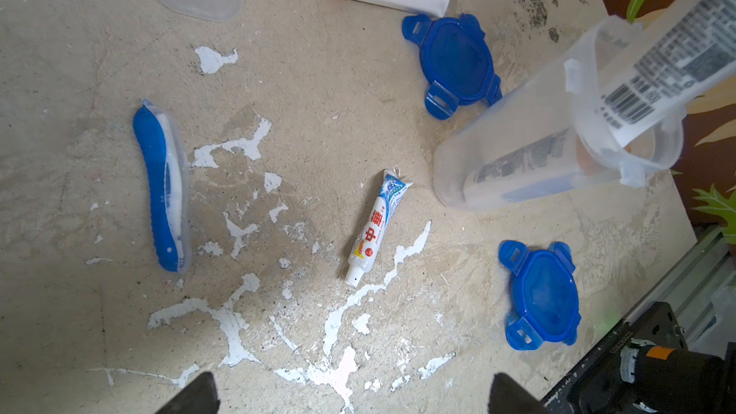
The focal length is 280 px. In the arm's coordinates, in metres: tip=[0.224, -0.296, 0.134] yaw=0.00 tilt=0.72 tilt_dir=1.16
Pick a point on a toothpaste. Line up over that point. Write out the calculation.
Toothpaste: pixel (377, 229)
Going straight down, the gripper lands at: (299, 335)
Error right in the image ≈ 0.055 m
Error up in the image ≈ 0.076 m
Image right, in the arm's axes = (cos(yaw), sin(yaw)) = (cos(0.00), sin(0.00)) = (1.000, 0.000)
Image up, in the arm's axes = (-sin(yaw), cos(yaw)) = (0.000, 1.000)
Move = error right × image right + error up × image up = 0.055 × (1.000, 0.000) + 0.076 × (0.000, 1.000) = (0.055, 0.076) m
Target = tip + move = (0.224, -0.296) + (0.055, 0.076) = (0.279, -0.220) m
Distance to move = √(0.055² + 0.076²) = 0.094 m
Already lined up (within 0.02 m)? 0.094 ≥ 0.02, so no
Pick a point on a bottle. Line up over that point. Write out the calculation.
Bottle: pixel (666, 75)
Going straight down, the gripper lands at: (299, 335)
Error right in the image ≈ 0.132 m
Error up in the image ≈ 0.119 m
Image right, in the arm's axes = (cos(yaw), sin(yaw)) = (cos(0.00), sin(0.00)) = (1.000, 0.000)
Image up, in the arm's axes = (-sin(yaw), cos(yaw)) = (0.000, 1.000)
Move = error right × image right + error up × image up = 0.132 × (1.000, 0.000) + 0.119 × (0.000, 1.000) = (0.132, 0.119) m
Target = tip + move = (0.224, -0.296) + (0.132, 0.119) = (0.356, -0.177) m
Distance to move = √(0.132² + 0.119²) = 0.178 m
Already lined up (within 0.02 m)? 0.178 ≥ 0.02, so no
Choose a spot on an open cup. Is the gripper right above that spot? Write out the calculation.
Open cup: pixel (537, 152)
Going straight down, the gripper lands at: (299, 335)
Error right in the image ≈ 0.120 m
Error up in the image ≈ 0.107 m
Image right, in the arm's axes = (cos(yaw), sin(yaw)) = (cos(0.00), sin(0.00)) = (1.000, 0.000)
Image up, in the arm's axes = (-sin(yaw), cos(yaw)) = (0.000, 1.000)
Move = error right × image right + error up × image up = 0.120 × (1.000, 0.000) + 0.107 × (0.000, 1.000) = (0.120, 0.107) m
Target = tip + move = (0.224, -0.296) + (0.120, 0.107) = (0.344, -0.189) m
Distance to move = √(0.120² + 0.107²) = 0.161 m
Lined up (within 0.02 m)? 0.161 ≥ 0.02, so no
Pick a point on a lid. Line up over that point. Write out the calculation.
Lid: pixel (452, 62)
Going straight down, the gripper lands at: (299, 335)
Error right in the image ≈ 0.143 m
Error up in the image ≈ 0.245 m
Image right, in the arm's axes = (cos(yaw), sin(yaw)) = (cos(0.00), sin(0.00)) = (1.000, 0.000)
Image up, in the arm's axes = (-sin(yaw), cos(yaw)) = (0.000, 1.000)
Move = error right × image right + error up × image up = 0.143 × (1.000, 0.000) + 0.245 × (0.000, 1.000) = (0.143, 0.245) m
Target = tip + move = (0.224, -0.296) + (0.143, 0.245) = (0.367, -0.051) m
Distance to move = √(0.143² + 0.245²) = 0.284 m
Already lined up (within 0.02 m)? 0.284 ≥ 0.02, so no
